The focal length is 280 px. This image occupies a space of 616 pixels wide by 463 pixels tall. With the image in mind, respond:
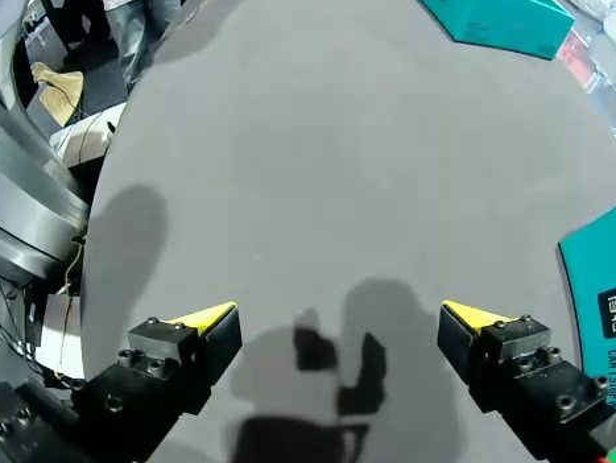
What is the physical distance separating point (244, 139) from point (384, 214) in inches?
7.54

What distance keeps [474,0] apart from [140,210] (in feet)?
2.01

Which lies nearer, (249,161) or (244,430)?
(244,430)

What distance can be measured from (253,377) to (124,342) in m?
0.16

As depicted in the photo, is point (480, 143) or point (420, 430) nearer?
point (420, 430)

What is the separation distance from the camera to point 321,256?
27.0 cm

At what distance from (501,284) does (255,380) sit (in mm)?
265

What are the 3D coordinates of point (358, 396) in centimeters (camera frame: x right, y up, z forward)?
(4.1, -15.1, 22.0)

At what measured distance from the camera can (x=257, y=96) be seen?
1.160ft

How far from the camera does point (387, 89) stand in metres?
0.34

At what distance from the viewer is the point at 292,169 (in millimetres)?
307

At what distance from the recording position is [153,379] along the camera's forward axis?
0.06 m

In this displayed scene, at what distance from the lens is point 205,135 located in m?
0.34

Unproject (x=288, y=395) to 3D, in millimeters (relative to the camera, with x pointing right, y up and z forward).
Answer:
(-22, -151, 226)

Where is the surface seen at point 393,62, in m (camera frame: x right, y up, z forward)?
(0.129, 0.263, 0.365)

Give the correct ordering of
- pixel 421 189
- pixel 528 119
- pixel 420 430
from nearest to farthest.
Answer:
pixel 420 430 < pixel 421 189 < pixel 528 119

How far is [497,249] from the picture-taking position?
25.2cm

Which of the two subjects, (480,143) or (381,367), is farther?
(480,143)

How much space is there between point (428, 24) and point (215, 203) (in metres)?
0.52

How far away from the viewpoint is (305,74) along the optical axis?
0.36m

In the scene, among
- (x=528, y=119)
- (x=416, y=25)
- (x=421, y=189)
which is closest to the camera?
(x=421, y=189)

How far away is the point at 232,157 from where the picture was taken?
0.32 m

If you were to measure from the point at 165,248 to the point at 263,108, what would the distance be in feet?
0.71
